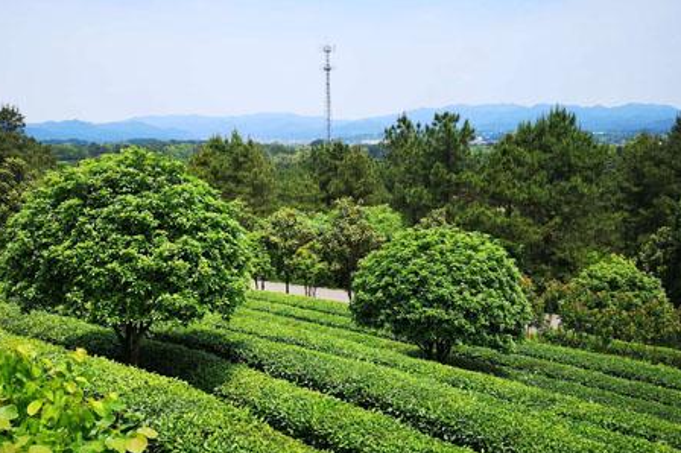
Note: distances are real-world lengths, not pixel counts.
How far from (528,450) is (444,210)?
24909 millimetres

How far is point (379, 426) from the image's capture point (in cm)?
892

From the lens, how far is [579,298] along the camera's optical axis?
979 inches

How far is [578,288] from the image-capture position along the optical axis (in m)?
25.3

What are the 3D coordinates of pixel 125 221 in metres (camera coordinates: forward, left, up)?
(11.02, 4.10, 0.10)

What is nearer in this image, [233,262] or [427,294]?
[233,262]

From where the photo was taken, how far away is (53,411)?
317 centimetres

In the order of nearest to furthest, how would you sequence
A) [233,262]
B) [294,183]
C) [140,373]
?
[140,373] → [233,262] → [294,183]

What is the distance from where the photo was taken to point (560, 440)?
9.18 metres

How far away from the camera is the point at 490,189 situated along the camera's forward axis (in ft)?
111

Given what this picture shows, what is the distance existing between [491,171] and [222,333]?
76.9ft

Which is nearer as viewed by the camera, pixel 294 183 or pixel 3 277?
pixel 3 277

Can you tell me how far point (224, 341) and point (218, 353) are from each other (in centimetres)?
40

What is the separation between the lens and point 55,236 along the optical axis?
1112 centimetres

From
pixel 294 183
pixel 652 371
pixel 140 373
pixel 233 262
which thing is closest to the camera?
pixel 140 373

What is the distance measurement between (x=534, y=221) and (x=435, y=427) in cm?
2664

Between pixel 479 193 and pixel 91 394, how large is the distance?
2910cm

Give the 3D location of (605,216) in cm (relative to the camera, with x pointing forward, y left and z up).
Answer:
(3620, -1594, 59)

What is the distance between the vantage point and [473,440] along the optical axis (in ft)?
31.0

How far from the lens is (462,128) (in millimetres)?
36171

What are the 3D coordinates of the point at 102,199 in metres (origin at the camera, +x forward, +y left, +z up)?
(11.24, 4.63, 0.52)

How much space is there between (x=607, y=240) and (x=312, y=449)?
33.4 meters

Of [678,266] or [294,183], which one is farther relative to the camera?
[294,183]
